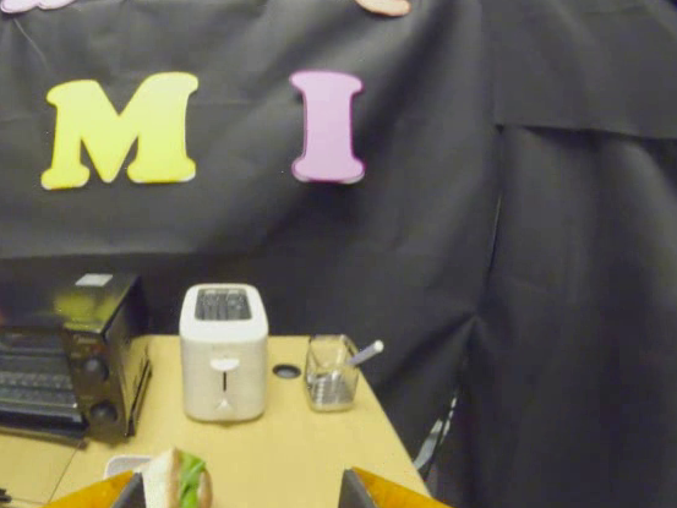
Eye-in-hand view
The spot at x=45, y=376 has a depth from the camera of 17.3 inches.
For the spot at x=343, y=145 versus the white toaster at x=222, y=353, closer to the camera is the white toaster at x=222, y=353.
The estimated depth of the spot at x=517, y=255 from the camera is 34.5 inches.
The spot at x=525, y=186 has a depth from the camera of 33.5 inches.
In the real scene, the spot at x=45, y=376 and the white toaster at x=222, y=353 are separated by 11.6 inches, point to point.
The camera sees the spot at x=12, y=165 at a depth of 25.1 inches.
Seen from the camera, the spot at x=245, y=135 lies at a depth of 31.1 inches.
